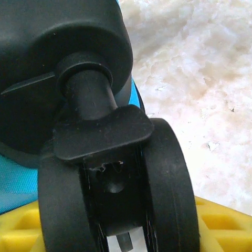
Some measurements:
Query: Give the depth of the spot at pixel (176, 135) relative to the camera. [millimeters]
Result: 291
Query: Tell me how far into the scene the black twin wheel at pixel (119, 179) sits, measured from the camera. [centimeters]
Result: 6.7
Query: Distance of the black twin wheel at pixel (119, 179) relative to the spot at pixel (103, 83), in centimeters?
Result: 3.4
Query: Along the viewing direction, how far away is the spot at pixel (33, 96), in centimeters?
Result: 8.3
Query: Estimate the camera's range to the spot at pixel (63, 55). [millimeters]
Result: 78
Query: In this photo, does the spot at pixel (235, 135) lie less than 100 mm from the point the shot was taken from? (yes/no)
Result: No
